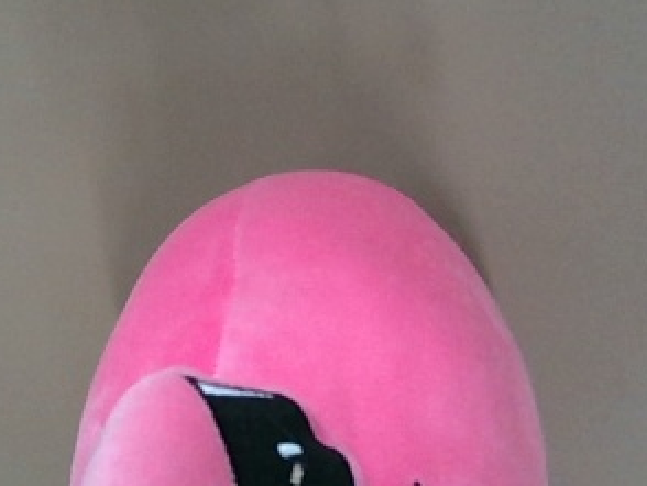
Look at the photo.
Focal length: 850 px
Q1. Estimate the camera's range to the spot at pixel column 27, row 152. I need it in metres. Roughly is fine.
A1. 0.37 m

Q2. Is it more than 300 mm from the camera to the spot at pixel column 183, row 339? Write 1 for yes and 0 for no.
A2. 0

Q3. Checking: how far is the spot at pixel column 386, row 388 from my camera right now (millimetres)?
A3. 205 mm

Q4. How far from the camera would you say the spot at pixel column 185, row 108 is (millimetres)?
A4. 351 mm

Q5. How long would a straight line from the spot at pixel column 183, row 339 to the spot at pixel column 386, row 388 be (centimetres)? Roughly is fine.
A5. 5 cm

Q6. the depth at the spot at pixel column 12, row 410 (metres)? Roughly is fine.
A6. 0.39 m

